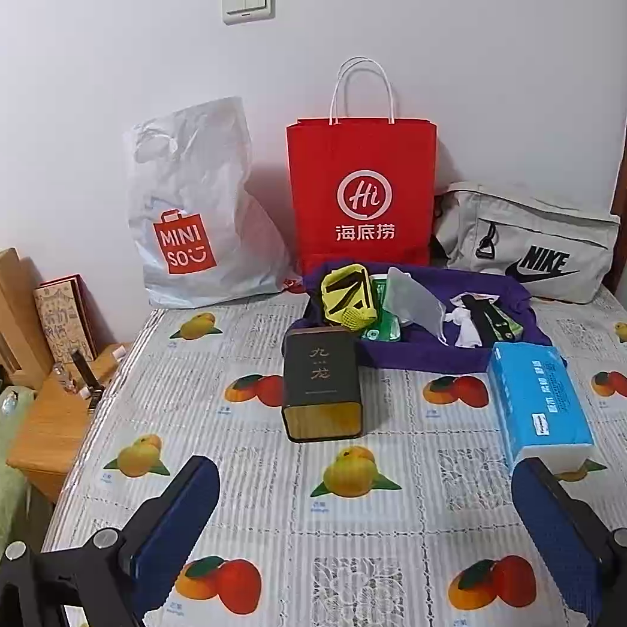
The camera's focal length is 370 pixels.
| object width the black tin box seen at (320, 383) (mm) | 79 |
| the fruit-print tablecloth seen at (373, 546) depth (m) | 0.303 |
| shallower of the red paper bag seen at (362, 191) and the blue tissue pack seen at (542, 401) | blue tissue pack |
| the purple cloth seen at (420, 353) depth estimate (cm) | 45.9 |
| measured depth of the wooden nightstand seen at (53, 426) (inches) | 22.8 |
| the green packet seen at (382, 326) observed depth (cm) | 48.7 |
